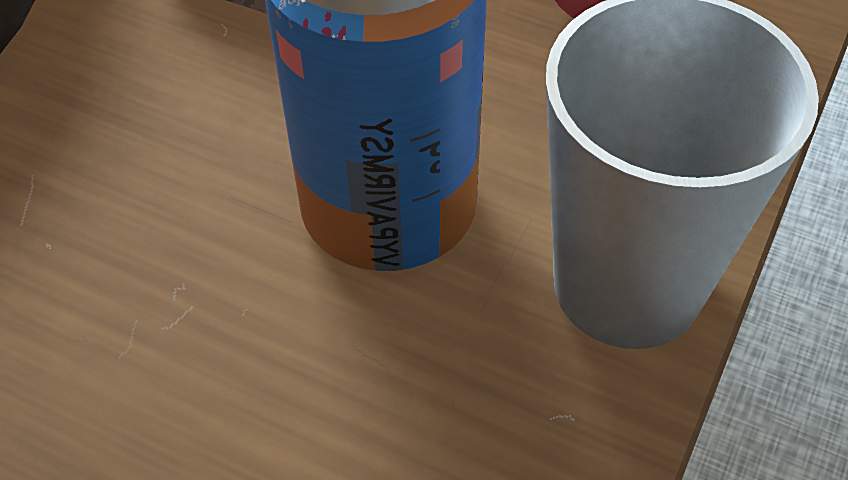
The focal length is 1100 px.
The distance between the camera and the cup seen at (671, 121) comes out to 34.6 cm.
Of the surface at (437, 119) and the surface at (724, 284), the lower depth value goes to the surface at (437, 119).
As the crow flies, the surface at (718, 124) to the surface at (437, 119) is 8.9 cm.
From the lens, the surface at (474, 186) is about 36.9 cm away.
The distance from the camera to the surface at (718, 124) is 33.6 cm.
